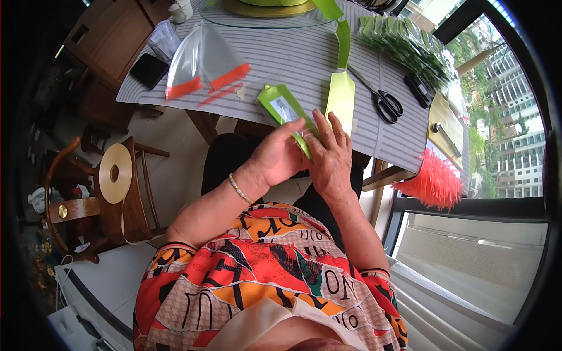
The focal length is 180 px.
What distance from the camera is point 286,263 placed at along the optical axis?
0.25 metres

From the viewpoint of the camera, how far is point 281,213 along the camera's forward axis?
38.5 cm

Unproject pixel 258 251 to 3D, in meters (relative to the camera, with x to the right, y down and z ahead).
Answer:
(-0.037, 0.111, 0.246)

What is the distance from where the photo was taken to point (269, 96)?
0.33 m

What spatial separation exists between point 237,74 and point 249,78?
0.103ft

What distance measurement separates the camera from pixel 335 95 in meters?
0.34

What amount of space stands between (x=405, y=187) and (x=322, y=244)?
0.31 meters

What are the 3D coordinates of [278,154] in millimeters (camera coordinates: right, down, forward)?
(-8, -34, 289)

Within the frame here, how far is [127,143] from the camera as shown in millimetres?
614

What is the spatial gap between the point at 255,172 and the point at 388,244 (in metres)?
1.19

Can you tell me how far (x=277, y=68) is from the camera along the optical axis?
0.36 m

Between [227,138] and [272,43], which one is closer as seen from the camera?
[272,43]

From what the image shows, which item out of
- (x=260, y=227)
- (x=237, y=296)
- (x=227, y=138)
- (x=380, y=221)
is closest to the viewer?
(x=237, y=296)

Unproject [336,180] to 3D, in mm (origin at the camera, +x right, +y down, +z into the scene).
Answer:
(85, 7, 283)

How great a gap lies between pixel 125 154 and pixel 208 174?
1.747 feet

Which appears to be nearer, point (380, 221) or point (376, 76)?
point (376, 76)

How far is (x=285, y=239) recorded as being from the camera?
31.0cm

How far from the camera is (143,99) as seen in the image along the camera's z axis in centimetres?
33.0

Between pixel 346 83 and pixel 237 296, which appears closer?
pixel 237 296

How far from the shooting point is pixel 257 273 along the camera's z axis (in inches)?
8.12

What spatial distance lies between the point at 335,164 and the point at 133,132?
158.5cm

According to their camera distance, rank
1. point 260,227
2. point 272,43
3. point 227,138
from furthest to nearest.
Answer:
point 227,138 > point 272,43 > point 260,227

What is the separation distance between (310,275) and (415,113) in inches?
18.88
